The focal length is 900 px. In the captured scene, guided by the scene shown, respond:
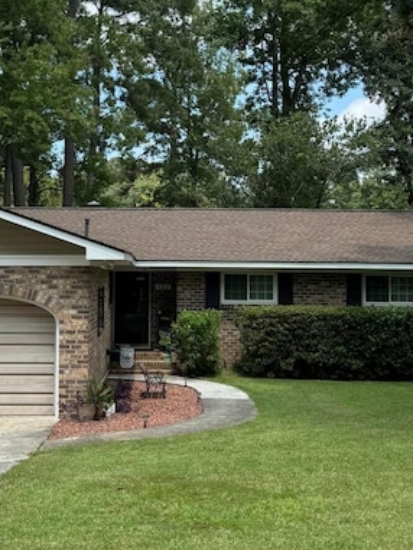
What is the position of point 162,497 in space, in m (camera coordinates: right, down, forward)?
(-0.38, 1.87, 7.80)

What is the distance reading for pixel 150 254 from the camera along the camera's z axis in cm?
2114

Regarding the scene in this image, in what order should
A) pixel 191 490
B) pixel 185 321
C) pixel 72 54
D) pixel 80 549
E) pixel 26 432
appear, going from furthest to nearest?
pixel 72 54 → pixel 185 321 → pixel 26 432 → pixel 191 490 → pixel 80 549

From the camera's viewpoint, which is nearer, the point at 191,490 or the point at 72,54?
the point at 191,490

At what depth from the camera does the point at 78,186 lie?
3946 centimetres

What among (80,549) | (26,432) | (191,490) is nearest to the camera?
(80,549)

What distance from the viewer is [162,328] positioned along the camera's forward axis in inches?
855

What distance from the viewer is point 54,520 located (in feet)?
22.8

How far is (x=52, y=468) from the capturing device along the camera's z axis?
956 cm

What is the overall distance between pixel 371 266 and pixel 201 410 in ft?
25.8

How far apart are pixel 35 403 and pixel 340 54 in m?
26.6

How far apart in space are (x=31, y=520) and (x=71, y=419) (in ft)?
22.1

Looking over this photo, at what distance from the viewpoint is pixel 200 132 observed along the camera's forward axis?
38.1m

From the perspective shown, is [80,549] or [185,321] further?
[185,321]

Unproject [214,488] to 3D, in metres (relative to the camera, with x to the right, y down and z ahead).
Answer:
(0.06, 1.88, 8.15)

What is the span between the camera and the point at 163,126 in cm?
3851

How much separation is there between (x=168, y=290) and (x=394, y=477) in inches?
524

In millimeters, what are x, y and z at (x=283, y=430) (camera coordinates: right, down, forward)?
(1004, 2028, 12063)

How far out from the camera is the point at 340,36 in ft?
119

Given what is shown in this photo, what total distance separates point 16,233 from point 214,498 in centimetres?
699

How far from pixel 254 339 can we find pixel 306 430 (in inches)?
306

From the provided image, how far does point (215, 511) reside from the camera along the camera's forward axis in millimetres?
7202

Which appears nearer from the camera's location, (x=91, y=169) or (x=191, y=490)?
(x=191, y=490)
